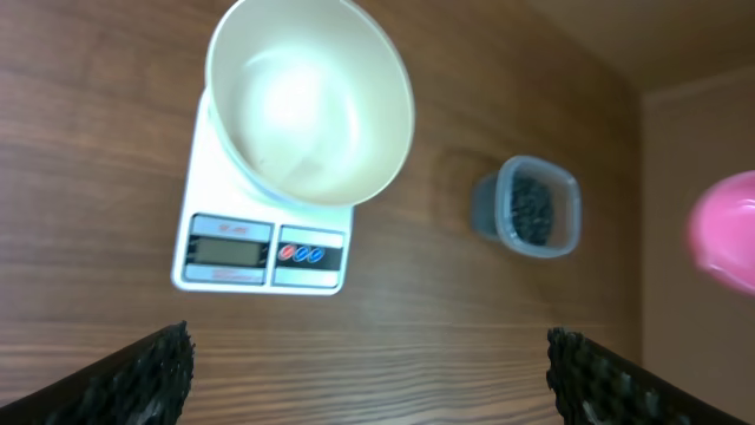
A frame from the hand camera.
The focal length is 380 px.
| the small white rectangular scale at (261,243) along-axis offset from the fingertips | 22 cm. |
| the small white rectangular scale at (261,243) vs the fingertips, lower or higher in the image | Higher. |
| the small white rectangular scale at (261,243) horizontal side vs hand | Left. |
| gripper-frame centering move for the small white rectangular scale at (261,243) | 10 cm left / 10 cm down. |
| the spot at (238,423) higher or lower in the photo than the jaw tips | Lower. |
